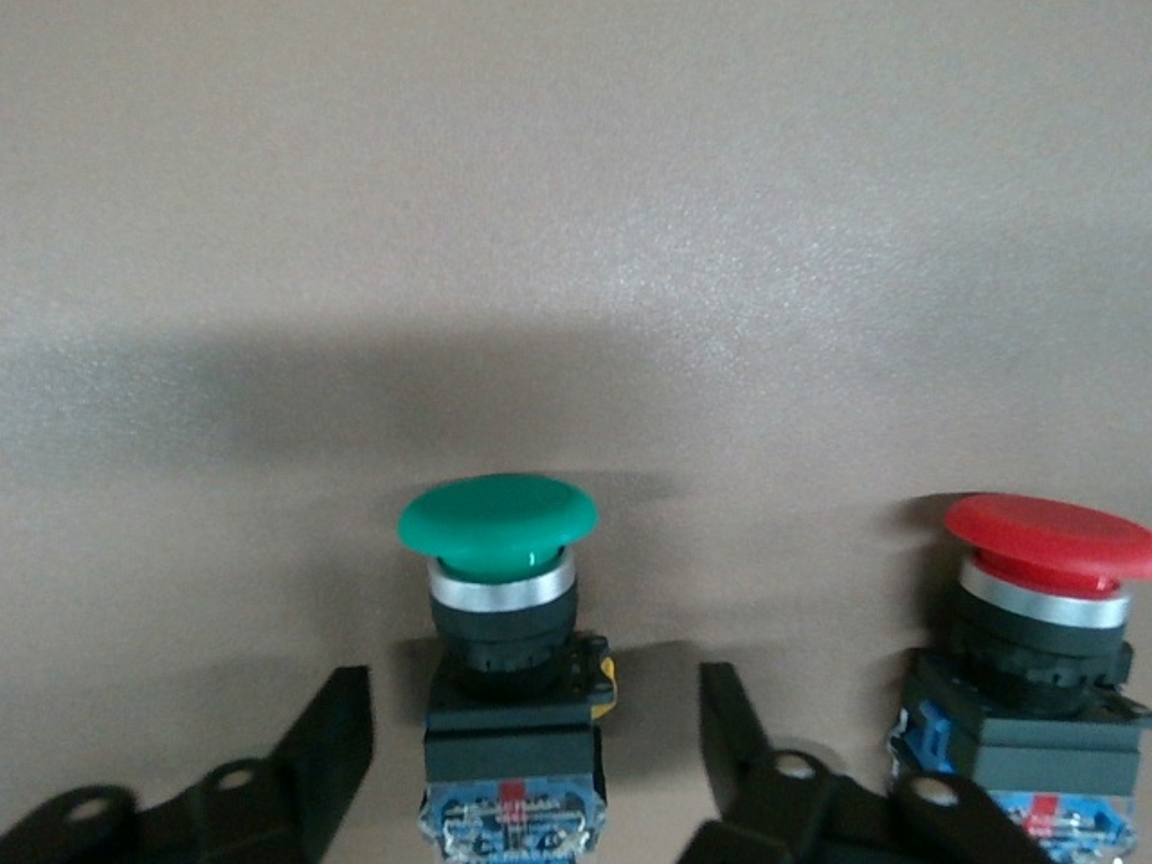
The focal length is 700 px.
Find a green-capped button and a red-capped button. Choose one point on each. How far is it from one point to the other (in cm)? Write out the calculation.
Green-capped button: at (497, 530), depth ≈ 12.7 cm
Red-capped button: at (1053, 548), depth ≈ 12.9 cm
Gap in the image plane ≈ 10.4 cm
Depth gap = 12.9 - 12.7 = 0.2 cm
Total distance = sqrt(gap in the image plane^2 + depth gap^2) = sqrt(10.4^2 + 0.2^2) = 10.4 cm
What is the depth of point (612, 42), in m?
0.139
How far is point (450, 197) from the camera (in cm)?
14.3
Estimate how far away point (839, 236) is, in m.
0.146
